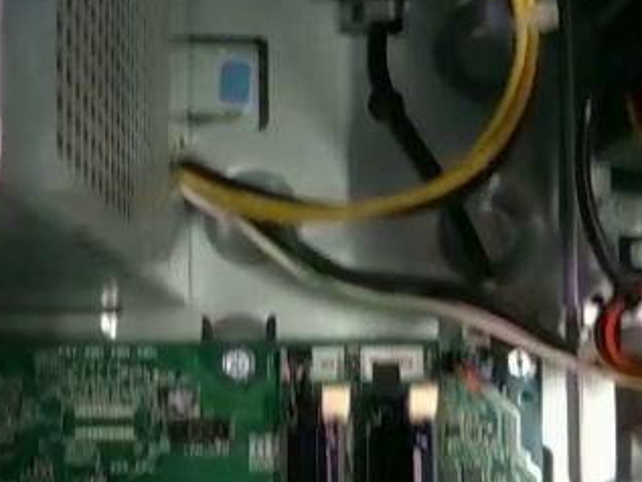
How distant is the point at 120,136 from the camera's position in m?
0.122

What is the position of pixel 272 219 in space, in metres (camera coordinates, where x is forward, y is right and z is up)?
(0.198, -0.012, 0.005)

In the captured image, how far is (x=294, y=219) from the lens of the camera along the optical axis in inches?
7.28

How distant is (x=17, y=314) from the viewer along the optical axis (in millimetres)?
206

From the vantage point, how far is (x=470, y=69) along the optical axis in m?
0.231

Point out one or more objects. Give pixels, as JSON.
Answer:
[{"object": "glossy yellow cable", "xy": [523, 41]}]

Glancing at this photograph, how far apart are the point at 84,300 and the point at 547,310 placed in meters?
0.122

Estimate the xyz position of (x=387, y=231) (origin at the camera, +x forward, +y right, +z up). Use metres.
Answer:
(0.222, 0.018, 0.002)

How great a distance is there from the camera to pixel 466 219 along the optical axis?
220 mm

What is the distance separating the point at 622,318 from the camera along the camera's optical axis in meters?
0.186

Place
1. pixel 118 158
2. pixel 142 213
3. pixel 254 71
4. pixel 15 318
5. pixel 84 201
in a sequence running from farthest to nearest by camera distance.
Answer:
pixel 254 71
pixel 15 318
pixel 142 213
pixel 118 158
pixel 84 201

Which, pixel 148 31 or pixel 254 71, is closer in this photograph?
pixel 148 31

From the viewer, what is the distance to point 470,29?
0.233 meters

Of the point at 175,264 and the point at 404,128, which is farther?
the point at 404,128

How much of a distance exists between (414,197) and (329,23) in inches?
3.10

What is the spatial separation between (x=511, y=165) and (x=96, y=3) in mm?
145

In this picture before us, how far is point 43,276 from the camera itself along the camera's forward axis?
0.136m

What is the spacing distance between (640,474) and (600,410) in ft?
0.087
